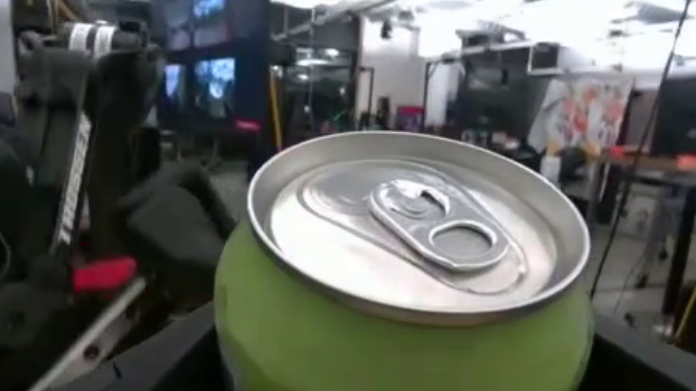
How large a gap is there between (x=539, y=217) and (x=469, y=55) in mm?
5770

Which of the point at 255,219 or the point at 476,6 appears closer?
the point at 255,219

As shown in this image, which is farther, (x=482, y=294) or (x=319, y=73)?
(x=319, y=73)

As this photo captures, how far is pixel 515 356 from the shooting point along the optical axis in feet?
0.21

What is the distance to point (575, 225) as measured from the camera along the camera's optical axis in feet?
0.27

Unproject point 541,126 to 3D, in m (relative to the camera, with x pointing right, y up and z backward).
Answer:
(2.151, 0.761, -5.650)

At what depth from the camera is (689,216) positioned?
278.6cm

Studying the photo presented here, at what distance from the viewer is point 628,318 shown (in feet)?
9.98

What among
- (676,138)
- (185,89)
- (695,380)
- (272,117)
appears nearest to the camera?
(695,380)

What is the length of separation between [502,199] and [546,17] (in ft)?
19.55

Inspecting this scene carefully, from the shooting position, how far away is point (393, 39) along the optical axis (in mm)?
5637

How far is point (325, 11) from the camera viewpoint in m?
5.64

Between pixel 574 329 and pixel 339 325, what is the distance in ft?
0.11

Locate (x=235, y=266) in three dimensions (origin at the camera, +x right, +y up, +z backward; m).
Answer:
(-0.018, -0.011, -0.079)

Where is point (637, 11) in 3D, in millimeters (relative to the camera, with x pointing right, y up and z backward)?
(2977, 1882, -5274)

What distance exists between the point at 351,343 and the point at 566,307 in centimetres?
3.2

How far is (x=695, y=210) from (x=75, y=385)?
3257 millimetres

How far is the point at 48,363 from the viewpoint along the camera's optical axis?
6.42 inches

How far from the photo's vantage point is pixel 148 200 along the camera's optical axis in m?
0.19

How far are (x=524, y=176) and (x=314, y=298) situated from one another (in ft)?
0.15

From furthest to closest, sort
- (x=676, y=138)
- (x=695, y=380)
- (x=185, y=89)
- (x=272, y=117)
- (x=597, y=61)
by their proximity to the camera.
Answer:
(x=597, y=61) > (x=676, y=138) > (x=185, y=89) > (x=272, y=117) > (x=695, y=380)

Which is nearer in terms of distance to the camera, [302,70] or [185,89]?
[185,89]

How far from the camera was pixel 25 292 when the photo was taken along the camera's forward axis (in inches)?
6.44
